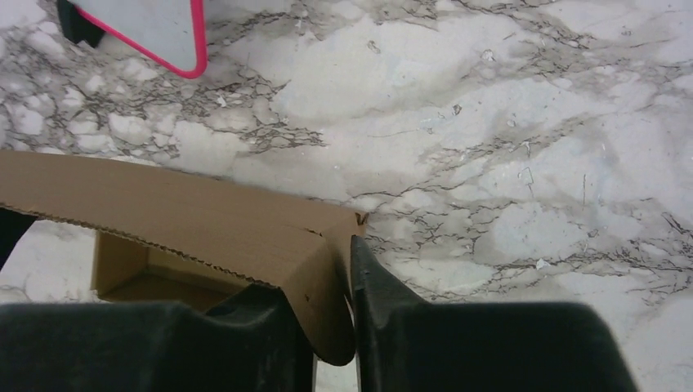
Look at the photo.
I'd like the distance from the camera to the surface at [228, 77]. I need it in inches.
Roughly 11.1 in from the viewpoint.
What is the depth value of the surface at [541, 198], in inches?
Maybe 10.4 in.
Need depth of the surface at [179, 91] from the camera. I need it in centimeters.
About 28.7 cm from the camera.
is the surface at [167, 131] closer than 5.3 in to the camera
Nope
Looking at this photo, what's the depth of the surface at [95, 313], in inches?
1.3 in, roughly.
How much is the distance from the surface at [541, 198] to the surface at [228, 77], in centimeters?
It's about 26.0 cm.
